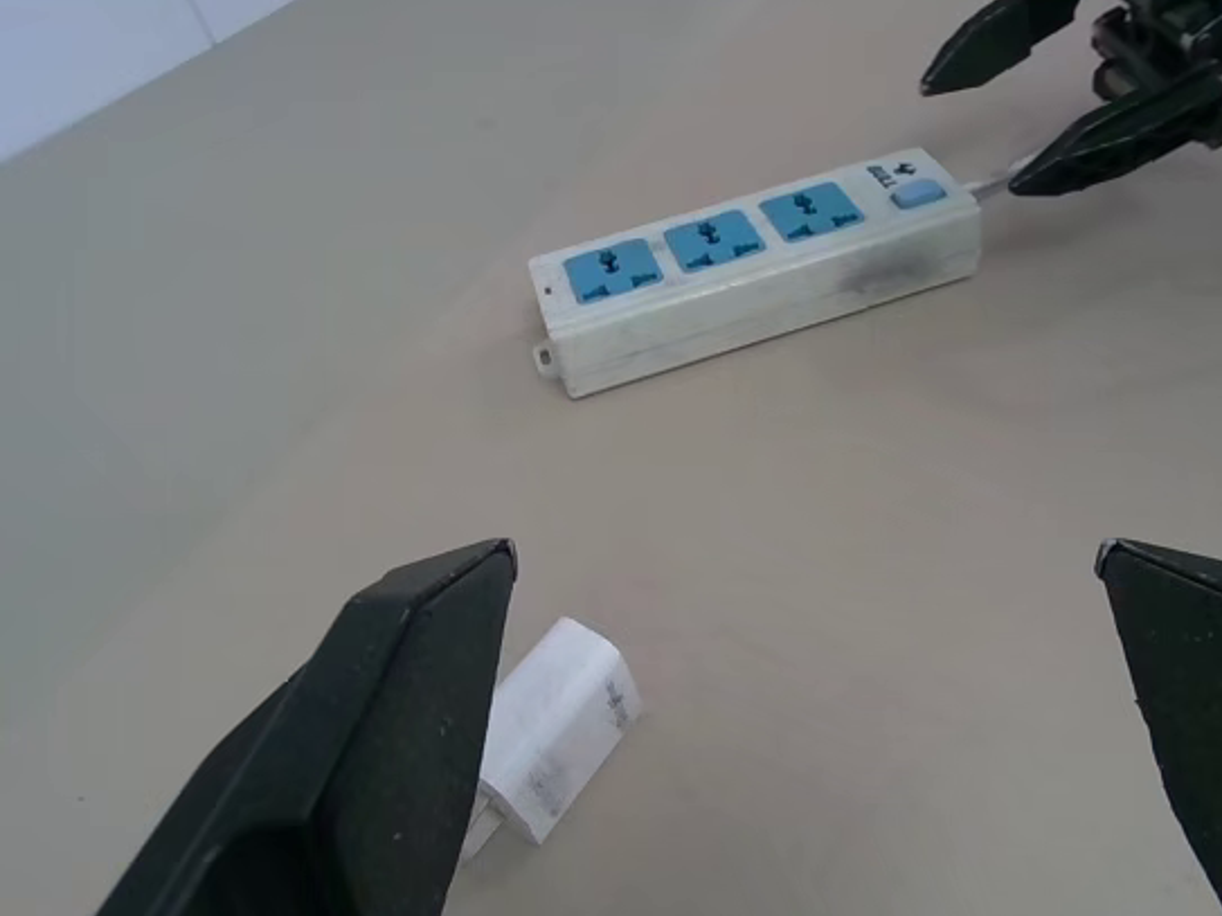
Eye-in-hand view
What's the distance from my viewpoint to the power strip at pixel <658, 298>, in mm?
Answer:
326 millimeters from the camera.
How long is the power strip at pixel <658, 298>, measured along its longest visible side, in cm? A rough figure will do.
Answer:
I'd put the power strip at pixel <658, 298> at 17 centimeters.
